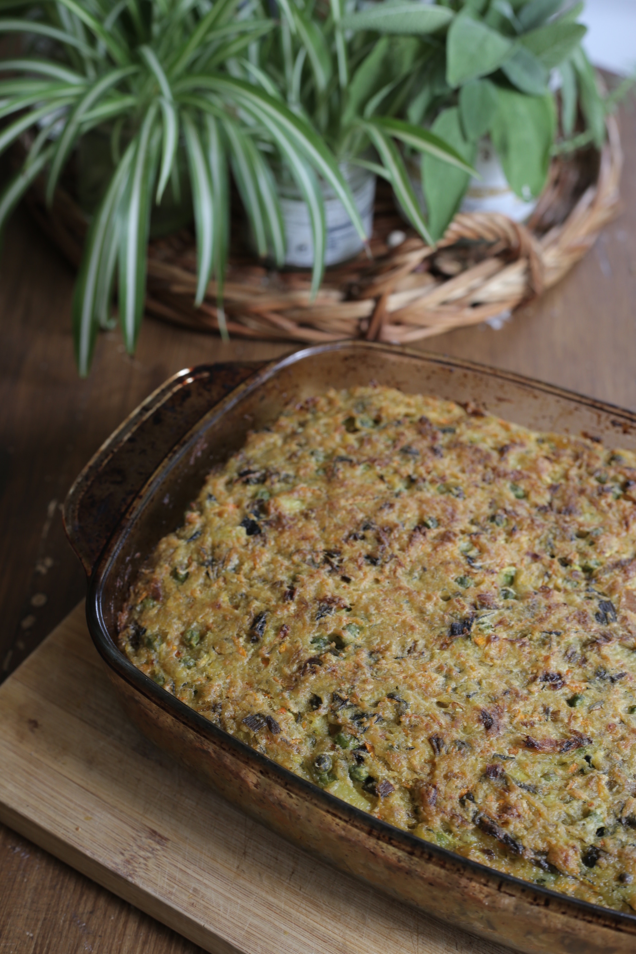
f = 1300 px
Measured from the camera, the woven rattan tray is 0.890m away.
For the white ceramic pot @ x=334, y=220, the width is 0.082m.
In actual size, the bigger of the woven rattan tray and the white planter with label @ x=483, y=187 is the woven rattan tray.
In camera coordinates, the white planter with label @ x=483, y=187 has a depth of 0.935m.
